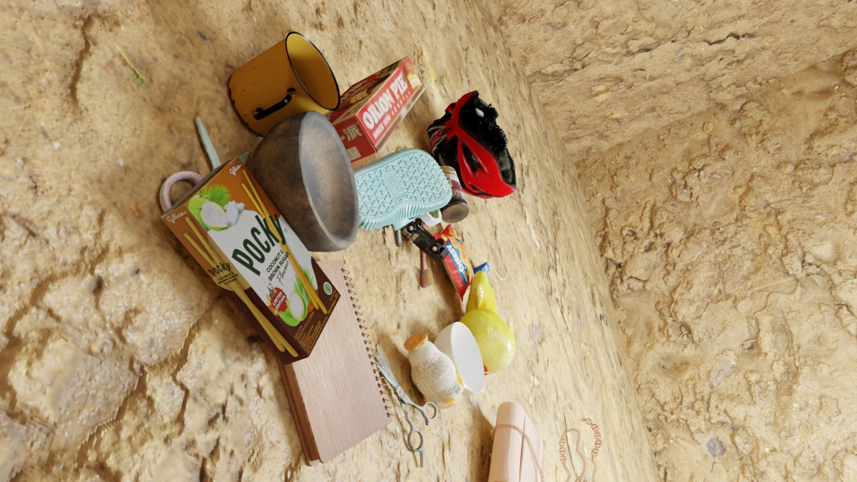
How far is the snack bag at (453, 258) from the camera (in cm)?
114.2
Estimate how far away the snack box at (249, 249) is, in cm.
60.9
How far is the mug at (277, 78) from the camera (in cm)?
73.3
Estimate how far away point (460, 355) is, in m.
0.939
